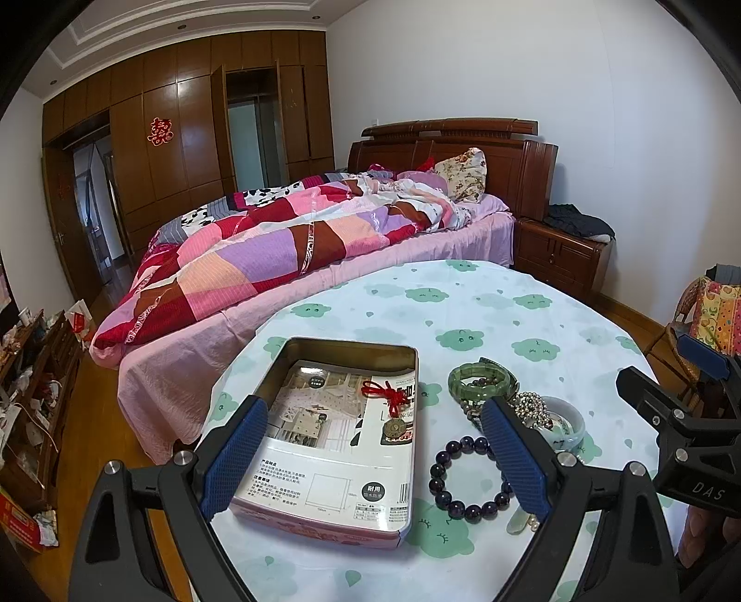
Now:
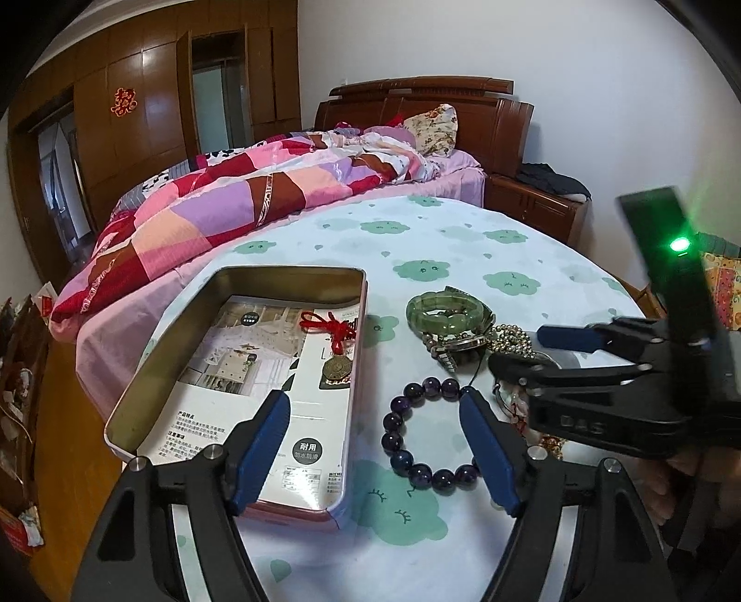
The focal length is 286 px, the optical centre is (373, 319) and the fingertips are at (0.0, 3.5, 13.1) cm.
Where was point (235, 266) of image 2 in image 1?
[304, 337]
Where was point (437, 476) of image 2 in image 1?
[468, 509]
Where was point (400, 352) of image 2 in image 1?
[443, 415]
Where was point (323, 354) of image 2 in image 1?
[382, 416]
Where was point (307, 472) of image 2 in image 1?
[373, 507]
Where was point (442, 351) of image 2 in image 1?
[475, 416]
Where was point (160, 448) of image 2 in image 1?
[249, 489]
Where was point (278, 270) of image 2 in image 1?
[341, 344]
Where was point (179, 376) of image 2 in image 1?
[261, 430]
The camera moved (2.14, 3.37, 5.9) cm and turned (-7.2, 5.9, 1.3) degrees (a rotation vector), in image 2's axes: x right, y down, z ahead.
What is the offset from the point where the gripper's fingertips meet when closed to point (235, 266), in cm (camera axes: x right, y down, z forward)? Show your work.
Match in image 1: (304, 337)
Lens distortion: too large to triangulate
Depth ≈ 24.6 cm
Right of the camera ≈ -13.1 cm
Down from the camera ≈ -5.0 cm
Offset = (right, down, depth) - fingertips = (-13.1, -5.0, 24.6) - (0.0, 3.5, 13.1) = (-13.1, -8.5, 11.5) cm
If I closed now, would that point be between the fingertips? no
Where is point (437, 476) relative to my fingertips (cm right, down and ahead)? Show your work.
Match in image 1: (468, 509)
Lens distortion: too large to triangulate
Depth ≈ 14.2 cm
Right of the camera ≈ 3.6 cm
Down from the camera ≈ 8.9 cm
Offset = (right, down, depth) - fingertips = (3.6, 8.9, 14.2) - (0.0, 3.5, 13.1) = (3.6, 5.4, 1.1) cm
If I closed now, would that point be between the fingertips? no
